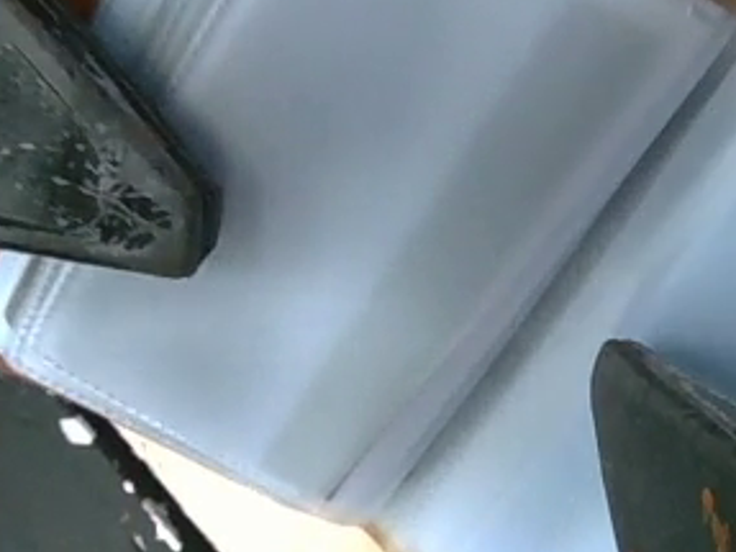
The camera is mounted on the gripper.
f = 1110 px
Input: How far into the scene is the brown leather card holder located at x=457, y=103, counting from the camera?
[A] 3.4 in
[B] 8.6 in
[C] 5.4 in
Output: [C]
Input: I want to know how far point x=709, y=370 is from the camera.
[A] 25.6 in
[B] 9.3 in
[C] 15.4 in
[D] 5.6 in
Output: [D]
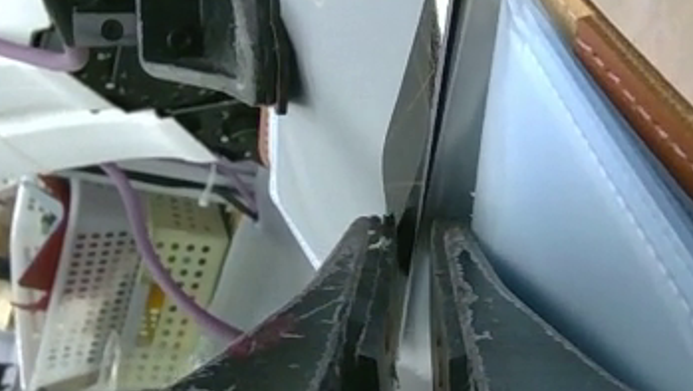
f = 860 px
Input: How far into the scene is the chip card located at x=340, y=8, counting from the camera?
[A] 21.6 in
[B] 9.1 in
[C] 5.9 in
[D] 14.0 in
Output: [C]
Input: I want to know how far point x=64, y=157 is from the camera.
[A] 18.6 in
[B] 34.2 in
Output: [A]
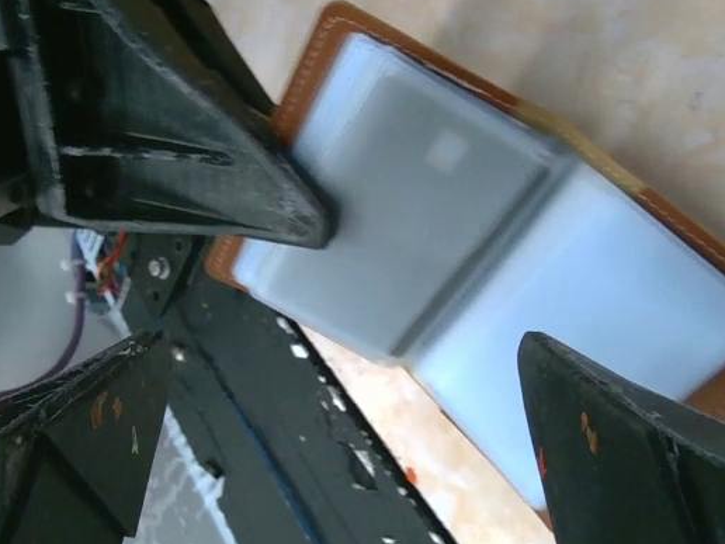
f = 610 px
Input: How far into the scene is the card holder located at x=547, y=257, counting from the camera?
[A] 14.3 in
[B] 6.7 in
[C] 30.6 in
Output: [B]
Input: I want to know how far point x=603, y=0 is from the camera.
[A] 7.9 in
[B] 4.2 in
Output: [A]
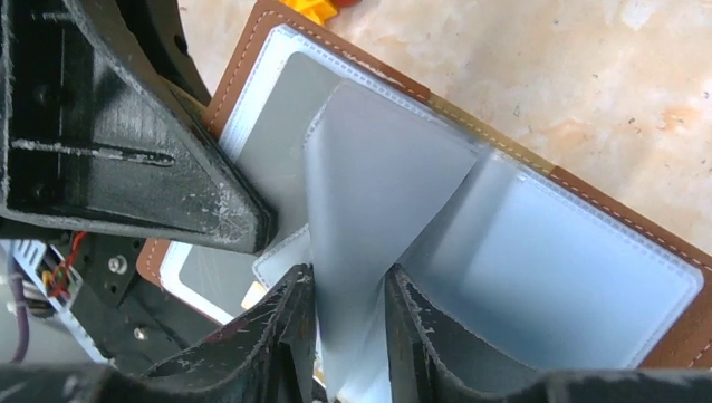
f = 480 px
Input: How far into the scene is the credit cards located at x=280, y=142, counting from the camera?
[A] 5.7 in
[B] 16.8 in
[C] 11.7 in
[D] 8.1 in
Output: [A]
Input: I want to know how far the grey-silver leaf located at x=366, y=193 is from the camera.
[A] 10.1 in
[B] 1.6 in
[C] 5.5 in
[D] 2.9 in
Output: [C]
